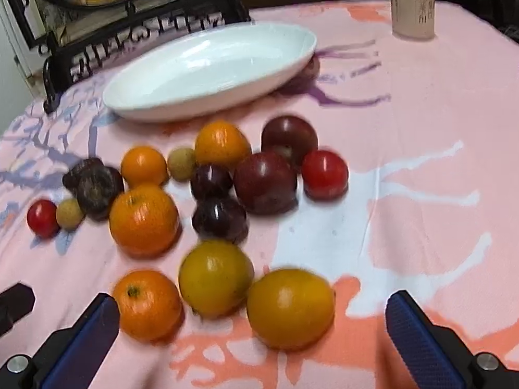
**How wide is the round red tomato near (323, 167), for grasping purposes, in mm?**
28 mm

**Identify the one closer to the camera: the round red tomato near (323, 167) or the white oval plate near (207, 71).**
The round red tomato

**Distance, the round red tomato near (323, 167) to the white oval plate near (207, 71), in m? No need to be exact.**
0.26 m

